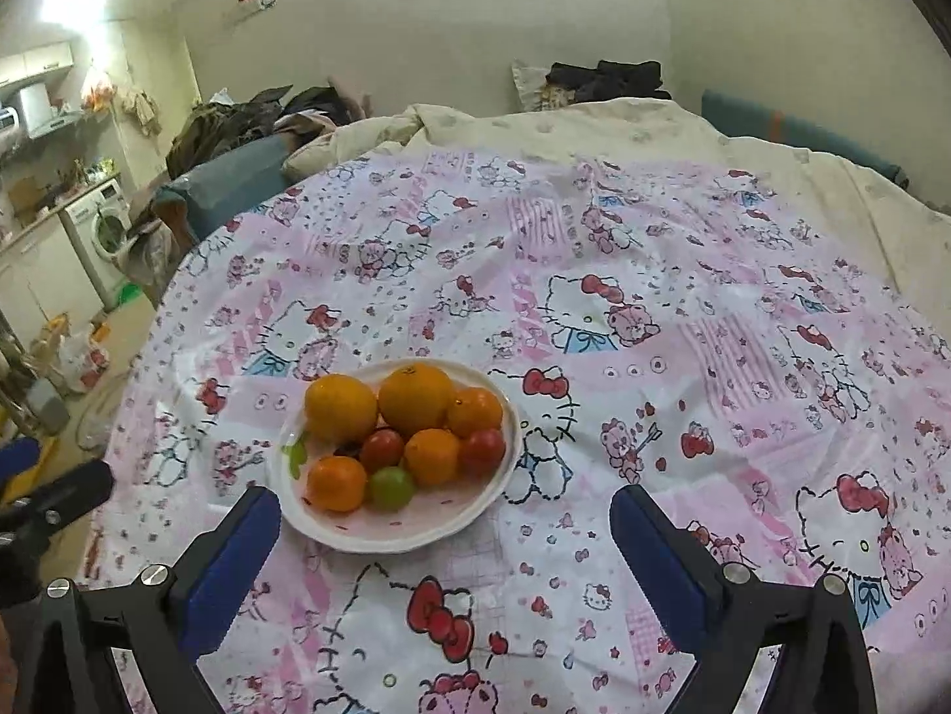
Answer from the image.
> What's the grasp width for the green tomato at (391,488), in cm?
Looks like 3.3 centimeters.
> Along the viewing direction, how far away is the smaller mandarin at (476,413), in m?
Somewhere near 0.295 meters.
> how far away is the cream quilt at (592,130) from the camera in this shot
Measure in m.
I'd say 0.994 meters.
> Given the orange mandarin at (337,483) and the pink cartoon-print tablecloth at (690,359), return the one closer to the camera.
The orange mandarin.
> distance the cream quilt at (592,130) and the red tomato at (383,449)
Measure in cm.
They're about 116.7 centimeters apart.
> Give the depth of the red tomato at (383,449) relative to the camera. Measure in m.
Estimated at 0.288 meters.
